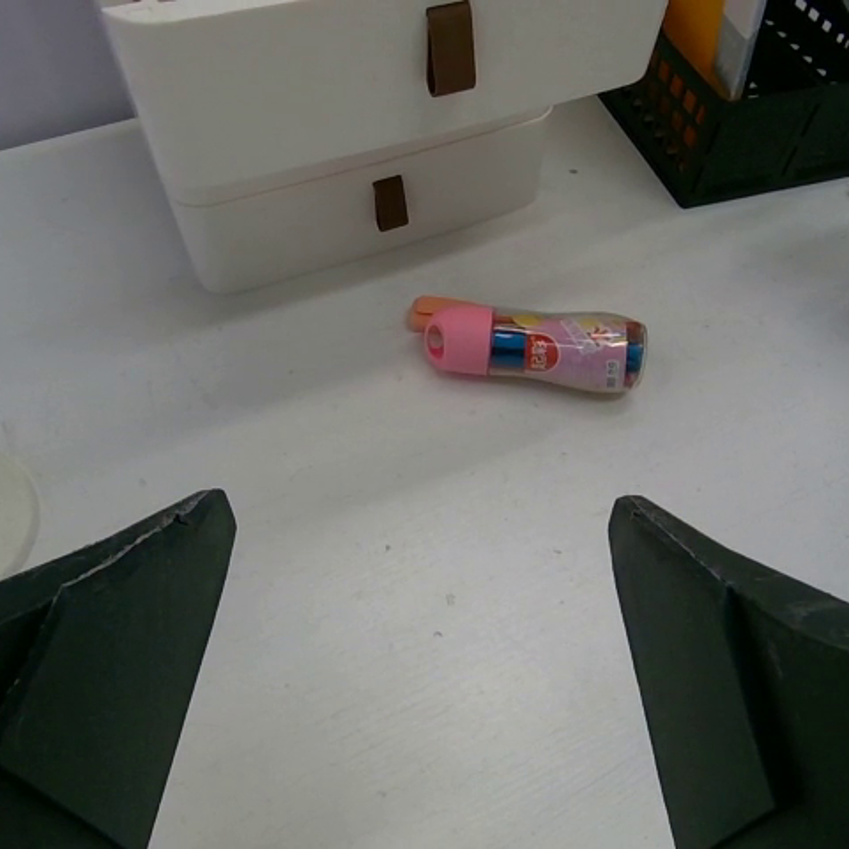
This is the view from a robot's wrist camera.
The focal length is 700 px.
Figure out the length of the drawer near [382, 204].
(A) 45 cm (B) 25 cm
B
Estimate the camera's range to the drawer near [382, 204].
(A) 46 cm (B) 27 cm (C) 79 cm (D) 134 cm
A
